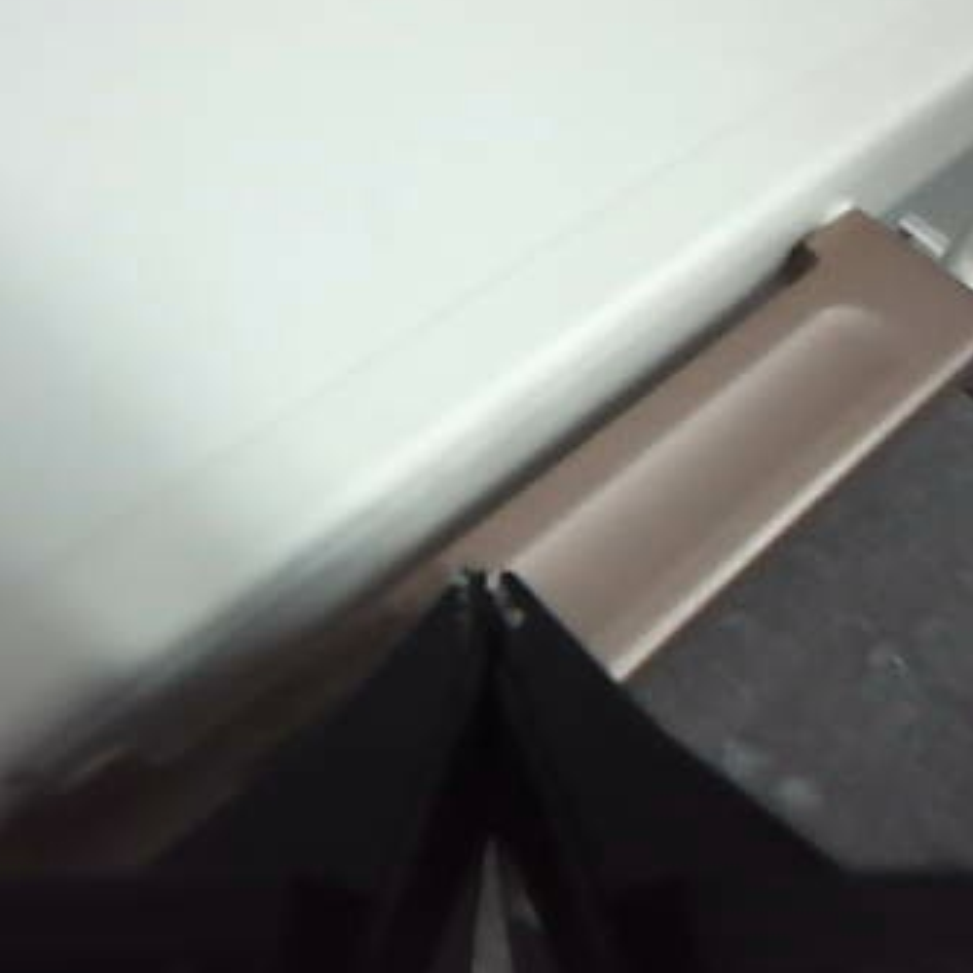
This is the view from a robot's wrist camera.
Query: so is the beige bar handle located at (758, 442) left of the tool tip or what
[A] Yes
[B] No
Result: B
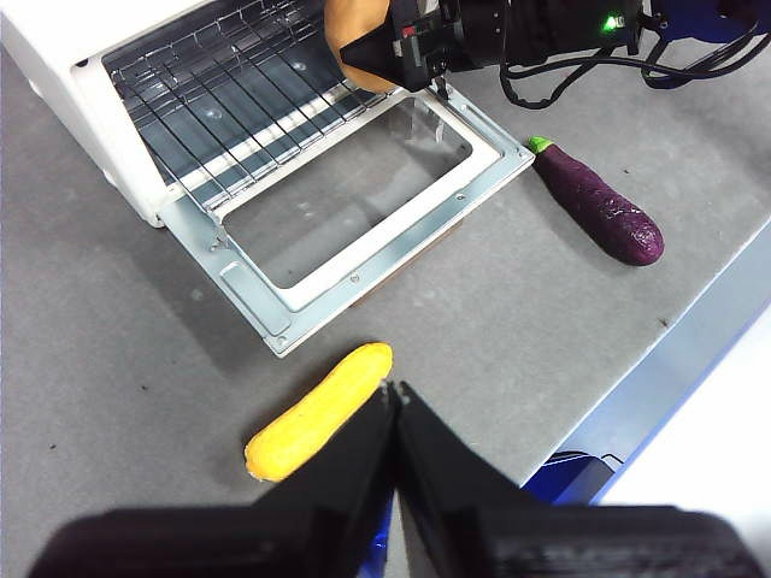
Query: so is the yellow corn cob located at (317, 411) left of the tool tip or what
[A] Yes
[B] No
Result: A
